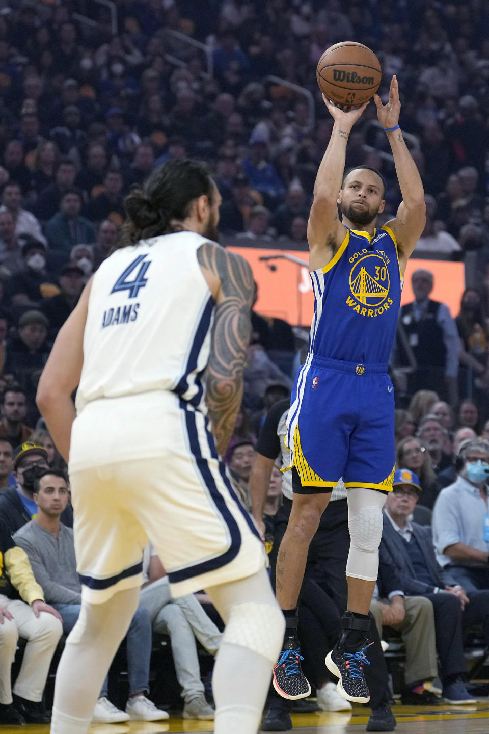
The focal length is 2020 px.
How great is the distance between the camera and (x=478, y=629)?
57.5 feet

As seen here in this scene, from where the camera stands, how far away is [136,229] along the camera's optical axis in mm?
7270

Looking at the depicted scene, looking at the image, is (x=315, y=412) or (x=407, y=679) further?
(x=407, y=679)

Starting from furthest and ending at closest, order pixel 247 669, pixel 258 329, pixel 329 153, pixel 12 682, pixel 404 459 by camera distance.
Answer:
pixel 258 329, pixel 404 459, pixel 12 682, pixel 329 153, pixel 247 669

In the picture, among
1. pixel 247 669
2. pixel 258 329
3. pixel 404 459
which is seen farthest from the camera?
pixel 258 329

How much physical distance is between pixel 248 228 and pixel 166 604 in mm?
13693

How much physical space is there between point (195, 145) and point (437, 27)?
8654 mm

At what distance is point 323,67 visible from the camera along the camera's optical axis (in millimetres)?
10195

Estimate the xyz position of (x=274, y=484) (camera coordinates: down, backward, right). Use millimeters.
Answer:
(939, -16187, 242)

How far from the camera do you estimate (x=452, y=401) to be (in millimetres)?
25078

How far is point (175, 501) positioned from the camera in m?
6.33

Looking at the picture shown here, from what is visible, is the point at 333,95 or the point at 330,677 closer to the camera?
the point at 333,95

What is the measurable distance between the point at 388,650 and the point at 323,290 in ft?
22.8

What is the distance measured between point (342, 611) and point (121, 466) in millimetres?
8311

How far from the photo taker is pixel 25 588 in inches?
539

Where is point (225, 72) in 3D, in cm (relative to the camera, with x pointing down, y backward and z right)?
(-480, -3303, -31)

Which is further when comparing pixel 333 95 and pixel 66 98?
pixel 66 98

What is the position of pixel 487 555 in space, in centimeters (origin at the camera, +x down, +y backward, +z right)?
(163, -1753, 210)

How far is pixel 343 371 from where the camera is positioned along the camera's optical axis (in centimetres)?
991

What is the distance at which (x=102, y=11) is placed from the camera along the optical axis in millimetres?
31516

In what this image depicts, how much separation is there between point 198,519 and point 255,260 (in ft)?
66.7

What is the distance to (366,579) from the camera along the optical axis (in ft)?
32.7

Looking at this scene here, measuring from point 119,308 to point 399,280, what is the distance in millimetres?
3788
